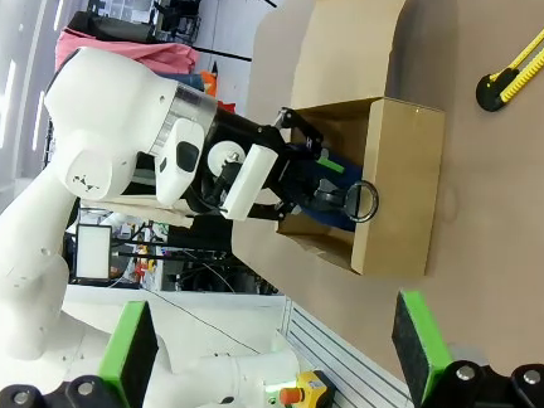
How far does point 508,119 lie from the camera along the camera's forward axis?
0.381m

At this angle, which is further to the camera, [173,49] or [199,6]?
[199,6]

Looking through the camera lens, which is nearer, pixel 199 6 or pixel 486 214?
pixel 486 214

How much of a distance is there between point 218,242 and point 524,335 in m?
2.227

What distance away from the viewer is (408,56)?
0.532 m

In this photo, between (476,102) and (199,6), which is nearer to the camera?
(476,102)

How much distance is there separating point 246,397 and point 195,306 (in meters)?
1.130

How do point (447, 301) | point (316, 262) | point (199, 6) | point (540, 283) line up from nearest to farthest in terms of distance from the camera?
point (540, 283)
point (447, 301)
point (316, 262)
point (199, 6)

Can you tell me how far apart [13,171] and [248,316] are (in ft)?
16.637

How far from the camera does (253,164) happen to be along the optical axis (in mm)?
418

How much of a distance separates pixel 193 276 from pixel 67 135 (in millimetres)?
3063

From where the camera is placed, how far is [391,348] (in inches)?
20.59

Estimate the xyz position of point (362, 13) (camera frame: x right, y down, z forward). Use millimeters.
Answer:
(110, -229, 510)

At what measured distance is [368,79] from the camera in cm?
46.5

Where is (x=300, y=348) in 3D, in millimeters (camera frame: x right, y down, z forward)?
(67, 341, 1041)

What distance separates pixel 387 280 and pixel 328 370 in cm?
44.8

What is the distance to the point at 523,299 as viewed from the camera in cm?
35.2

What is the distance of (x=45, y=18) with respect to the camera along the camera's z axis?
17.297 ft

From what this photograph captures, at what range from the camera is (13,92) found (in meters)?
4.982

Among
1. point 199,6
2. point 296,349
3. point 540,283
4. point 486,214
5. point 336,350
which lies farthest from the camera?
point 199,6

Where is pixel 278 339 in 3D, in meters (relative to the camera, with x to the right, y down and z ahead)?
(0.018, 0.346, 1.133)

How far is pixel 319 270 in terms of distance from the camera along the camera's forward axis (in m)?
0.712

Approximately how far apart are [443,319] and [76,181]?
0.418 meters
